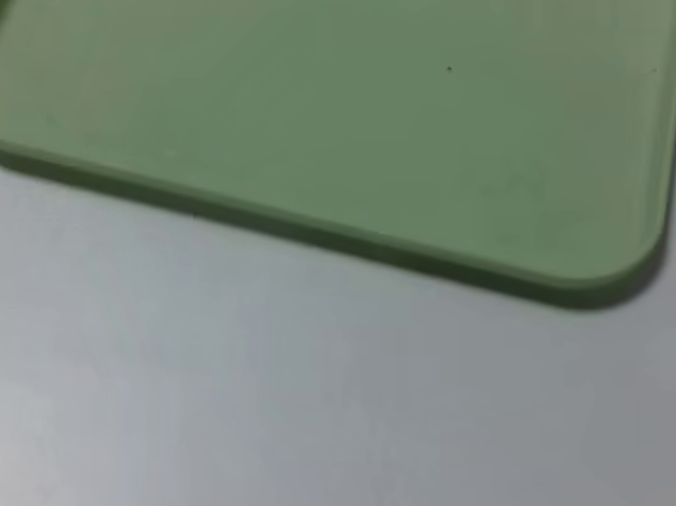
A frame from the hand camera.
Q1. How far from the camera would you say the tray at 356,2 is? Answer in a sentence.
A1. The tray at 356,2 has a depth from the camera of 46.5 cm.

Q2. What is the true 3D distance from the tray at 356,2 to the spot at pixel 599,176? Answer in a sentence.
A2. The vector from the tray at 356,2 to the spot at pixel 599,176 has a length of 12.0 cm.

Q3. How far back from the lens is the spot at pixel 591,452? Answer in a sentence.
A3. Along the camera's viewing axis, the spot at pixel 591,452 is 37.7 cm out.

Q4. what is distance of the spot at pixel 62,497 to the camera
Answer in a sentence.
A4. The camera sees the spot at pixel 62,497 at a depth of 36.4 cm.

